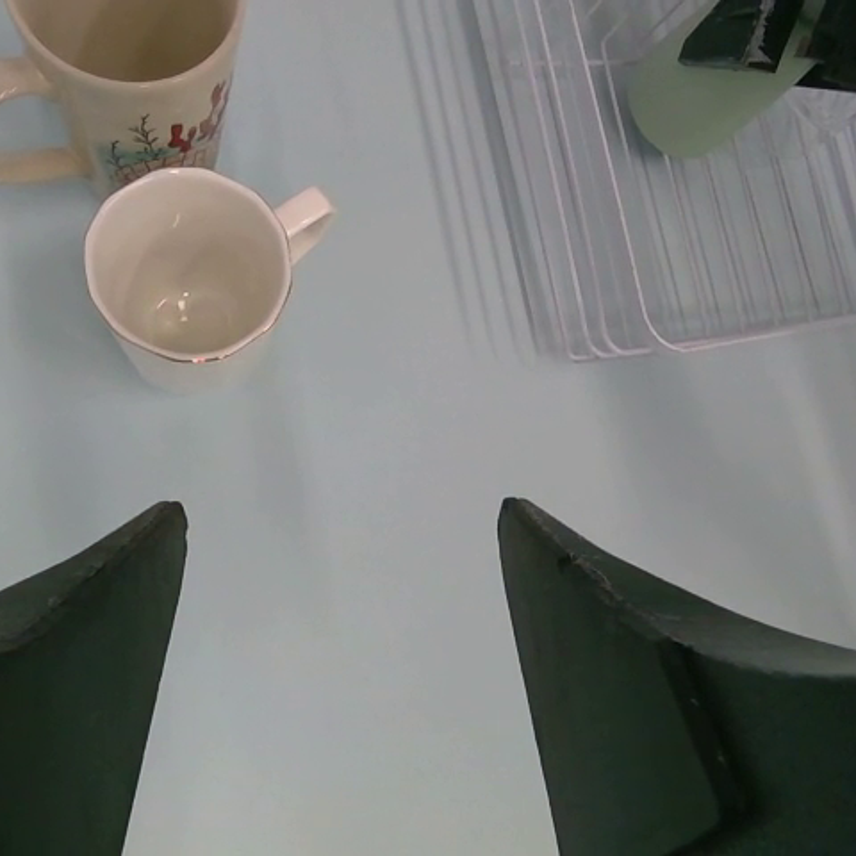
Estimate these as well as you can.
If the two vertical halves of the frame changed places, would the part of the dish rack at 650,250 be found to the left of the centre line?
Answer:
yes
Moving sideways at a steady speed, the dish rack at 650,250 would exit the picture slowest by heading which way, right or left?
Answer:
left
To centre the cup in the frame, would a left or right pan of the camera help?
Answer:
left
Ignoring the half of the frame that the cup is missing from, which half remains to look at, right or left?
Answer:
left
